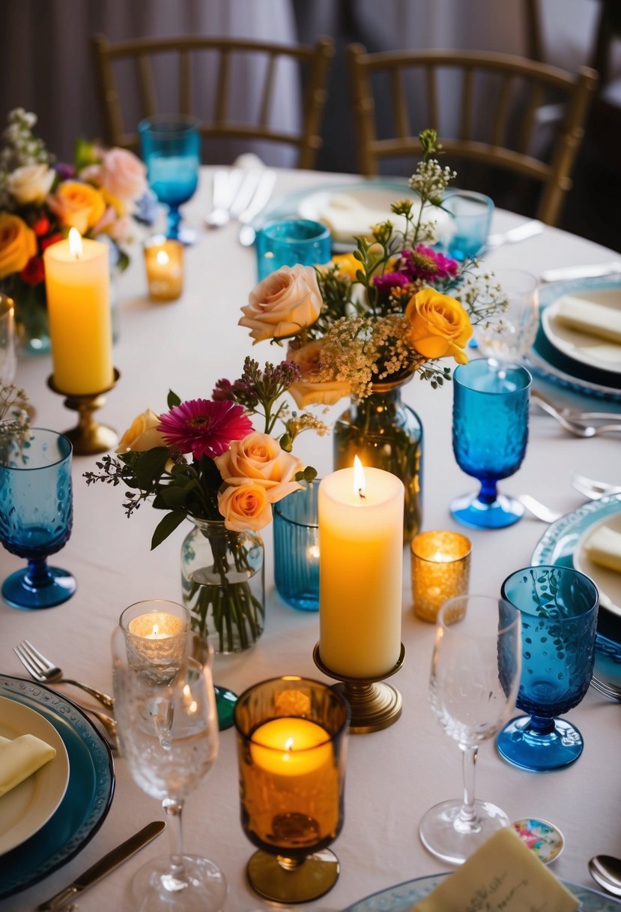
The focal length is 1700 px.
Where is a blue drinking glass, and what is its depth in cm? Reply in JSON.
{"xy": [550, 663], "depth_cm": 123.4}
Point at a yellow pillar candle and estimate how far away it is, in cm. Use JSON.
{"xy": [359, 572], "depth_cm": 123.7}
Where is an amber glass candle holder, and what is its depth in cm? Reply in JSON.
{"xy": [292, 784], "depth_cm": 109.2}
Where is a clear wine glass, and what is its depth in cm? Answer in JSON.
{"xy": [471, 710], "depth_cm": 116.0}
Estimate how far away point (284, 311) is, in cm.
131.3
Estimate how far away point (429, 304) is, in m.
1.333
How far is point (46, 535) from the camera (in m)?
1.422
